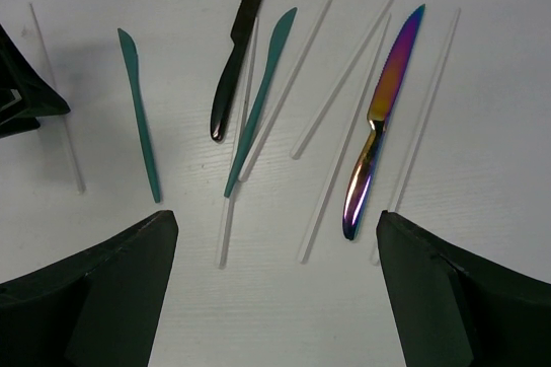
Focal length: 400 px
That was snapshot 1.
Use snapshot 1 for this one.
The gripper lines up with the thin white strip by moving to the left.
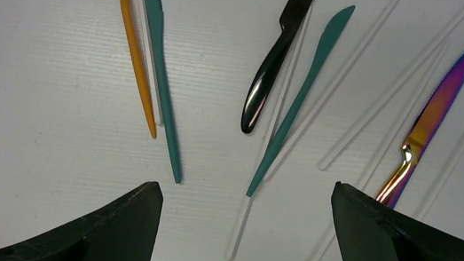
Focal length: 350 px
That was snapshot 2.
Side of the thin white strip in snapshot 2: right.
